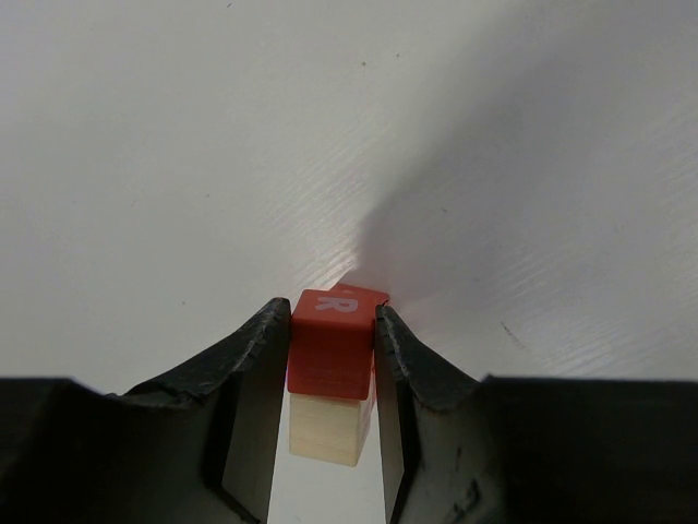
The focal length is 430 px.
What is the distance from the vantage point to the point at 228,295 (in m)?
0.24

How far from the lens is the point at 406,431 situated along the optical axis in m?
0.07

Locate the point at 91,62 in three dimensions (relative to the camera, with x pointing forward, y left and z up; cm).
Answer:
(22.8, 13.9, 10.9)

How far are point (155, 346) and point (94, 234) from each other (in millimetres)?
76

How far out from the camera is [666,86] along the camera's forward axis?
0.556ft

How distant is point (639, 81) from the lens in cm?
17.1

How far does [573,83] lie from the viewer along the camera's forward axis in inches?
6.97

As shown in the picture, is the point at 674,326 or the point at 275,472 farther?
the point at 275,472

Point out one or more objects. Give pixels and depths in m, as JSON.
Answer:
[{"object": "tan cube", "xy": [325, 433], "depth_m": 0.167}, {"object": "red cube", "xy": [333, 352], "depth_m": 0.144}]

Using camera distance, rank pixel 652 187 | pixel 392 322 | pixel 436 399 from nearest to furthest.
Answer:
1. pixel 436 399
2. pixel 392 322
3. pixel 652 187

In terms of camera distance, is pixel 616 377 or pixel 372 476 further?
pixel 372 476

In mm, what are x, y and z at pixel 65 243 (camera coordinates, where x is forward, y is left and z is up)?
(258, 172, 13)

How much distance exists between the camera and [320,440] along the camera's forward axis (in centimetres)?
16.8

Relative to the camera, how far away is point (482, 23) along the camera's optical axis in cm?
18.0

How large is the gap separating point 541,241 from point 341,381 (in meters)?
0.11

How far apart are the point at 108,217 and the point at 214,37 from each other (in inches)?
4.64

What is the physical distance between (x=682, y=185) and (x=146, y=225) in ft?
0.86

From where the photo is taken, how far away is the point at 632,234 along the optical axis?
184 millimetres
